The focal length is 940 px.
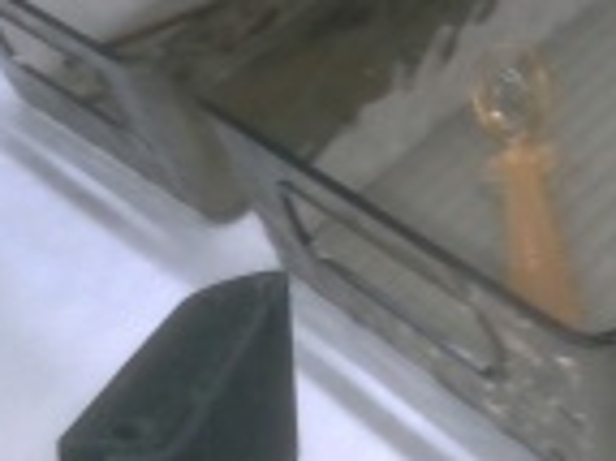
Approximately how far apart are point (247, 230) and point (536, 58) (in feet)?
0.426

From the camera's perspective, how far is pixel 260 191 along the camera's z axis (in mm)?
288

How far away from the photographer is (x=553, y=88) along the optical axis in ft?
1.144

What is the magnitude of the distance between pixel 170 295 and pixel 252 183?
0.220ft

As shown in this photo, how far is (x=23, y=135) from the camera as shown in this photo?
1.394 ft

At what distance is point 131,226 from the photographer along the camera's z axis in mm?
368

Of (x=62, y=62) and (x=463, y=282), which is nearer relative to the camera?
(x=463, y=282)

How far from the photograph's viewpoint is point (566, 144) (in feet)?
1.078

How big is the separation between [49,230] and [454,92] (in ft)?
0.531

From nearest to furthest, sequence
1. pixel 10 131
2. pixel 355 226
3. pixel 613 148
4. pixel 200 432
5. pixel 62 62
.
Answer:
pixel 200 432, pixel 355 226, pixel 613 148, pixel 62 62, pixel 10 131

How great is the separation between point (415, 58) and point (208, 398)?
26.8 centimetres

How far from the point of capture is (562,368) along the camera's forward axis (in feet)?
0.650

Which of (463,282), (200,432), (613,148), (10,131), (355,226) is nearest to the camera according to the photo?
(200,432)

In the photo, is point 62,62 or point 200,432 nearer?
point 200,432

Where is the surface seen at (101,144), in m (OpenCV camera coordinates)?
(-0.078, -0.033, 0.389)

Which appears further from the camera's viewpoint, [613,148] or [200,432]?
[613,148]

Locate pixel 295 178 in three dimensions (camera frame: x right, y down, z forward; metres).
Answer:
(-0.002, -0.014, 0.253)

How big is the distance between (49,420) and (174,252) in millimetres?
73

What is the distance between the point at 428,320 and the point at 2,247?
195 millimetres

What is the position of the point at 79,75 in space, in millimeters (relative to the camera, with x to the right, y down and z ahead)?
(-78, -54, 352)

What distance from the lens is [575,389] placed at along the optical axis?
0.657ft

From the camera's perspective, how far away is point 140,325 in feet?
1.084

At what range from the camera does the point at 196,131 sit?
1.072 ft
